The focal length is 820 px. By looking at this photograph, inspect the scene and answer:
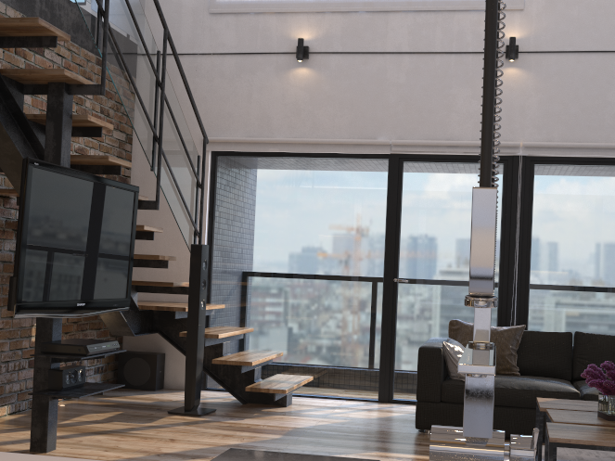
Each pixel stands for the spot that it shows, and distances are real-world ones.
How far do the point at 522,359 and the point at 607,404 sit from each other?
1863 mm

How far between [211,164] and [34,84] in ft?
8.42

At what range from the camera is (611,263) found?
6.37 m

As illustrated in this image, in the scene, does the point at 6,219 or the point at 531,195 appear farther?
the point at 531,195

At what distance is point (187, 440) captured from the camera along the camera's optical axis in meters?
4.93

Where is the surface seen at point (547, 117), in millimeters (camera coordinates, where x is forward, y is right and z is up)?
(6470, 1906, 899)

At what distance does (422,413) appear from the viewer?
5345 millimetres

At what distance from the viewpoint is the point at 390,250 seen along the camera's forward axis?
674cm

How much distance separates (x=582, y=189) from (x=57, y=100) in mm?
4015

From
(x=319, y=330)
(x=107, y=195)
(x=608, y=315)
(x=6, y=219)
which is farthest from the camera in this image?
(x=319, y=330)

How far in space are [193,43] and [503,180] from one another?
288cm

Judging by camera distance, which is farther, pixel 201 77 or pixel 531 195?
pixel 201 77

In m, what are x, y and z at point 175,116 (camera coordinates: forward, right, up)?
(5.68, -0.89, 0.77)

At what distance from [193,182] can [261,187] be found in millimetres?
1105

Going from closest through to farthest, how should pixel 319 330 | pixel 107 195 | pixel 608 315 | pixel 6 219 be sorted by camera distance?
pixel 107 195, pixel 6 219, pixel 608 315, pixel 319 330

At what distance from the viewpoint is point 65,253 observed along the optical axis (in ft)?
14.3

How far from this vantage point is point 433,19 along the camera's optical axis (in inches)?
265

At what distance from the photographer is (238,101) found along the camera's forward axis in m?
7.06

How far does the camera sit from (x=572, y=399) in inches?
202

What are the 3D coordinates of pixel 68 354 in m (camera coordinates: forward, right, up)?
(4.34, -1.24, -0.65)

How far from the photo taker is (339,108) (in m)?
6.86

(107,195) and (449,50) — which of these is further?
(449,50)

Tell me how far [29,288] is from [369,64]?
12.2ft
